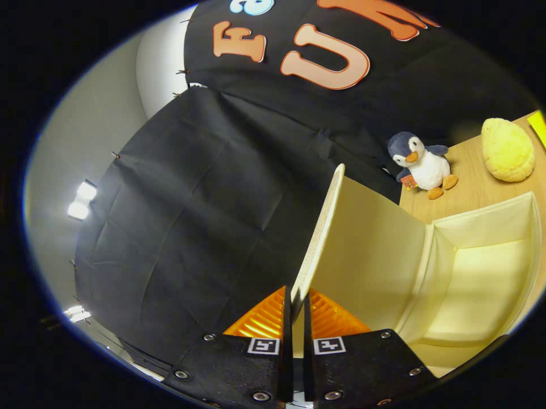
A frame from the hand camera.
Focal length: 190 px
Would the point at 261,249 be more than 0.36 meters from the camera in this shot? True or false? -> true
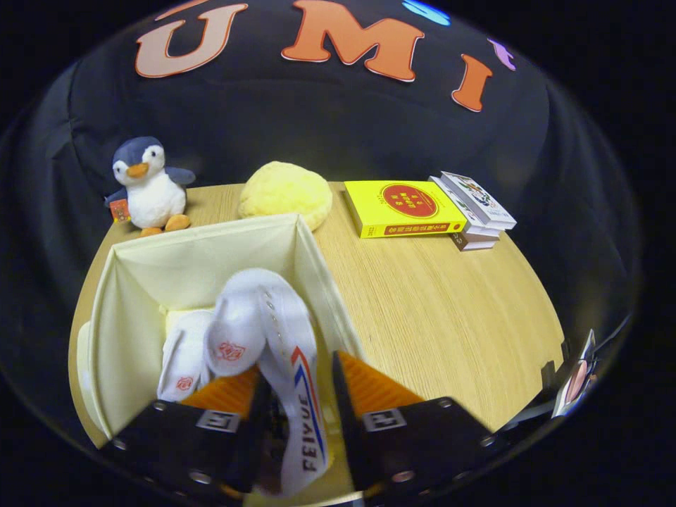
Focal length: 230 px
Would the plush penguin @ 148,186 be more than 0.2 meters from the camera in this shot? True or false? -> true
